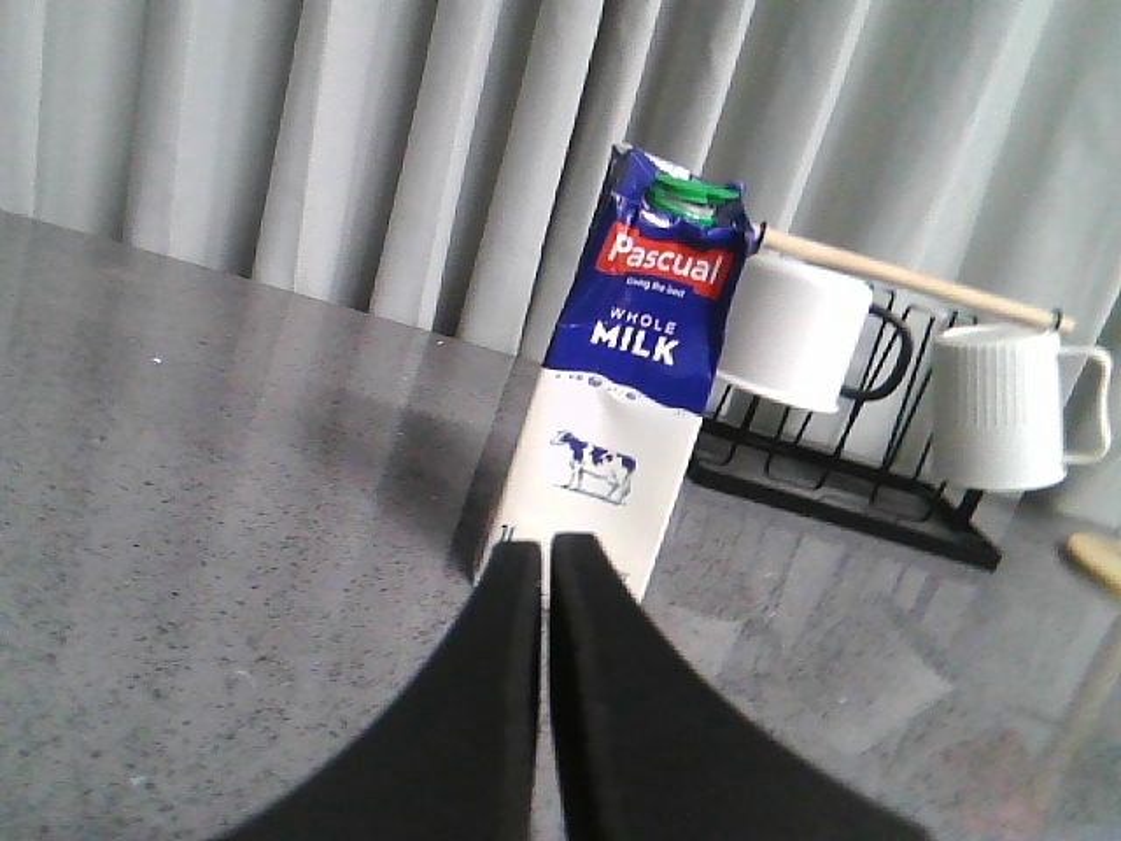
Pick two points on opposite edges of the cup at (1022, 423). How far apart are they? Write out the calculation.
Actual span: about 10.8 cm
Endpoints: (1022, 326), (1022, 489)
Span in the image = 489 - 326 = 163 px
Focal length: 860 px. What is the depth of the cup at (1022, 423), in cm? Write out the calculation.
Depth = focal length * actual span / span in the image = 860 * 10.8 / 163 = 57.0 cm
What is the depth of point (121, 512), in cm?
36.2
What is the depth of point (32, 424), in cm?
41.2
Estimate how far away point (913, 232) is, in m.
0.77
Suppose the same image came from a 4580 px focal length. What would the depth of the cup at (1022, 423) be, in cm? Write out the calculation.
Depth = focal length * actual span / span in the image = 4580 * 10.8 / 163 = 303.5 cm
